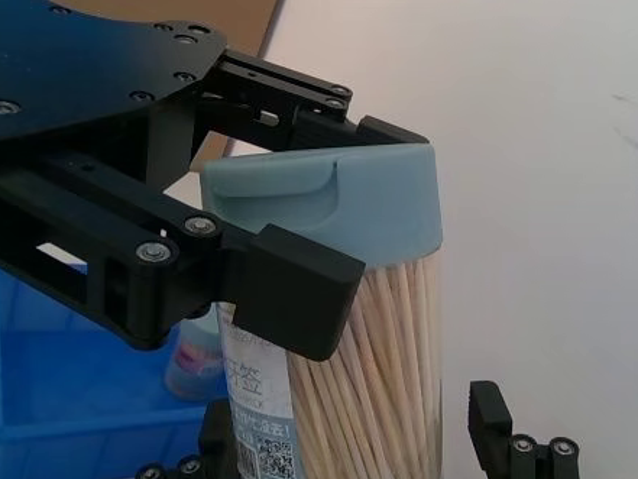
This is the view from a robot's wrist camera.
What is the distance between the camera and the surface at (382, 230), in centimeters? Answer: The surface at (382, 230) sits about 11.3 centimeters away.
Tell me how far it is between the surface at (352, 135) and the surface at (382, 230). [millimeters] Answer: Looks like 43 millimeters.
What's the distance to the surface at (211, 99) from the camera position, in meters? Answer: It's 0.165 meters away.
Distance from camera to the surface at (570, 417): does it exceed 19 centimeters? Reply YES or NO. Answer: YES.
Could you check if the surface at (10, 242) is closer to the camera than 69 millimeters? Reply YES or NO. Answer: NO.
